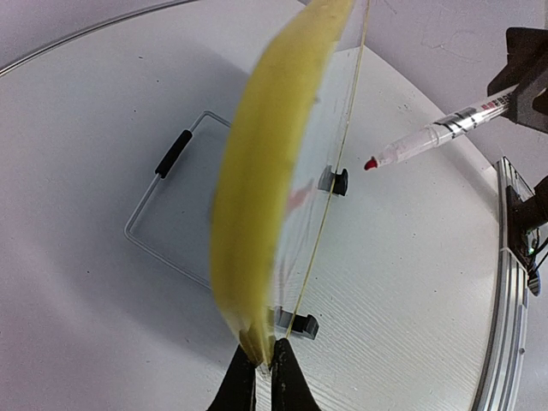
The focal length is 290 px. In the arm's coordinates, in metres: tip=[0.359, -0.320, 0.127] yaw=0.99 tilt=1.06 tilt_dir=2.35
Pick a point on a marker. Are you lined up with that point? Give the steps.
Marker: at (440, 132)
Where the gripper would land if it went straight down: (210, 356)
Gap right in the image ≈ 0.053 m
Gap up in the image ≈ 0.069 m
Image right, in the arm's axes = (cos(yaw), sin(yaw)) = (cos(0.99), sin(0.99)) = (0.549, 0.836)
Image up, in the arm's axes = (-sin(yaw), cos(yaw)) = (-0.836, 0.549)
Move = gap right × image right + gap up × image up = 0.053 × (0.549, 0.836) + 0.069 × (-0.836, 0.549) = (-0.029, 0.082) m
New position = tip + move = (0.359, -0.320) + (-0.029, 0.082) = (0.330, -0.238) m
Distance to move = √((-0.029)² + 0.082²) = 0.087 m
Lined up (within 0.02 m)? 0.087 ≥ 0.02, so no
